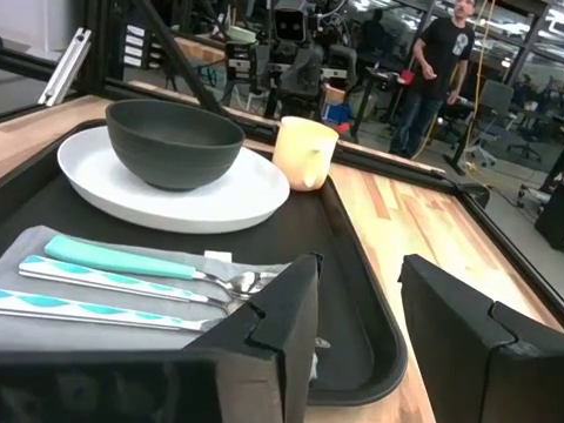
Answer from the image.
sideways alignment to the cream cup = Left 2 in.
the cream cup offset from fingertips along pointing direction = 17 in.
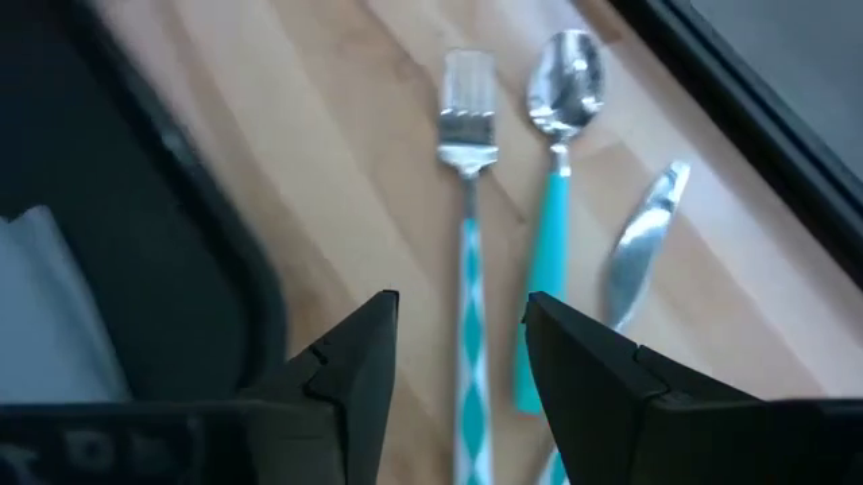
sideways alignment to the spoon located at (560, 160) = Right 2 in.
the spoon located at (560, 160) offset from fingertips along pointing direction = 5 in.
